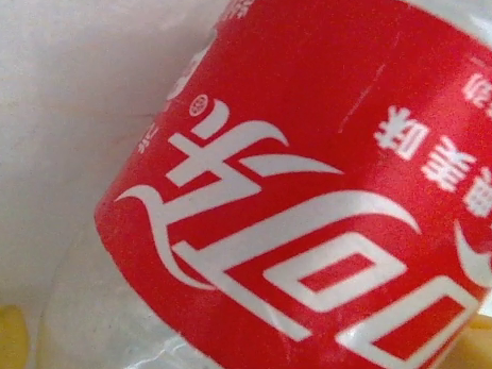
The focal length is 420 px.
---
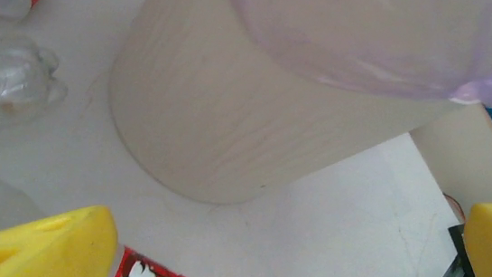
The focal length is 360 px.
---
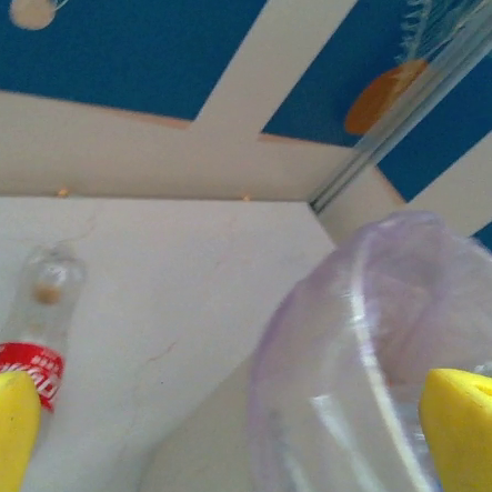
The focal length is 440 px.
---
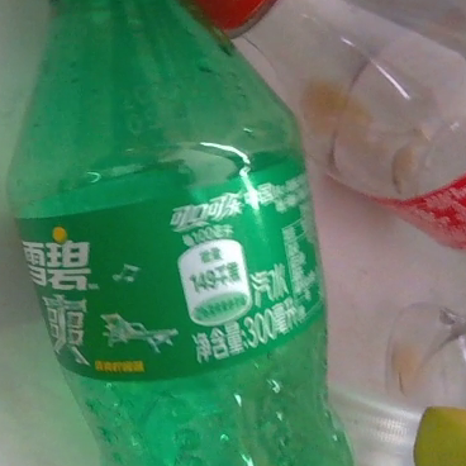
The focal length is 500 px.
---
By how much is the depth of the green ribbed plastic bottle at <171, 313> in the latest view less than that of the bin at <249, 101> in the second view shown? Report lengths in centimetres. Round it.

13 centimeters

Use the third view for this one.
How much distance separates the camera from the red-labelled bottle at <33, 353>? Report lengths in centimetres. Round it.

34 centimeters

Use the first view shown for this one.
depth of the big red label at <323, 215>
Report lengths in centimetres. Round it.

5 centimeters

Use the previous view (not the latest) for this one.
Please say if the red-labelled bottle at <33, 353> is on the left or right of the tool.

Left

